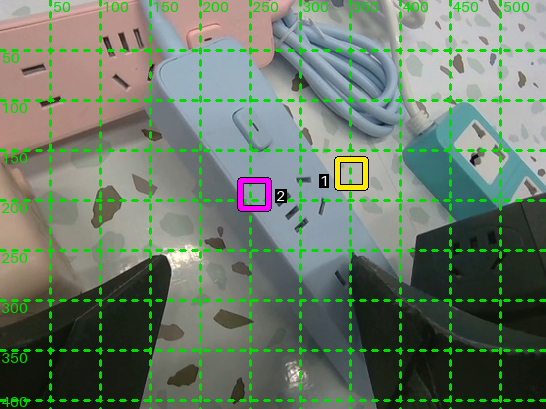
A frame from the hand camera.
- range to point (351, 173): 218 mm
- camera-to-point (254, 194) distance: 134 mm
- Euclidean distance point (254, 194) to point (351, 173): 102 mm
